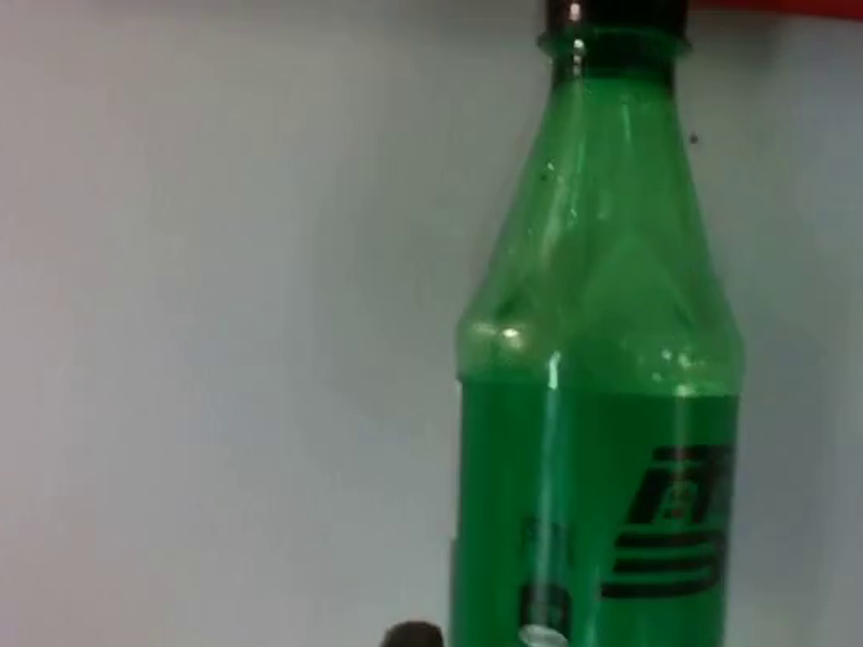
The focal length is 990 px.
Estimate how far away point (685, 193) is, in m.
0.212
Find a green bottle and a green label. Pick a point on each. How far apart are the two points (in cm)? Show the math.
Green bottle: at (603, 350), depth ≈ 19.5 cm
Green label: at (595, 497), depth ≈ 19.4 cm
Offset across the image ≈ 2.9 cm
Depth offset = 19.5 - 19.4 = 0.1 cm
Straight-line distance = √(offset across the image² + depth offset²) = √(2.9² + 0.1²) = 2.9 cm
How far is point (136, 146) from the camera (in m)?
0.253
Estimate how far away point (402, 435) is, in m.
0.256
